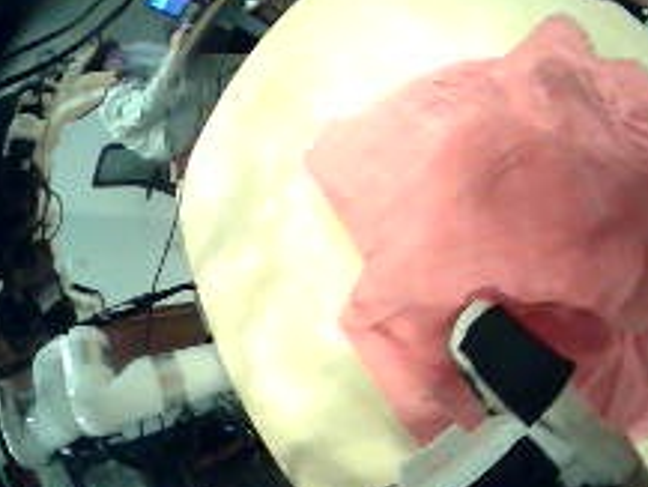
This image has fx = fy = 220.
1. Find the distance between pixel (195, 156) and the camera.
around 460mm
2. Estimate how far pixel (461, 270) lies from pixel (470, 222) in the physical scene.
around 23mm
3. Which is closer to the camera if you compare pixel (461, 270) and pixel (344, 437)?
pixel (461, 270)
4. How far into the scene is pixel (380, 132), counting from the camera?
around 124mm
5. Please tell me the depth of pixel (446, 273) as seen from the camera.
around 95mm
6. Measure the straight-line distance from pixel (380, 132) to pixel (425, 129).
around 27mm
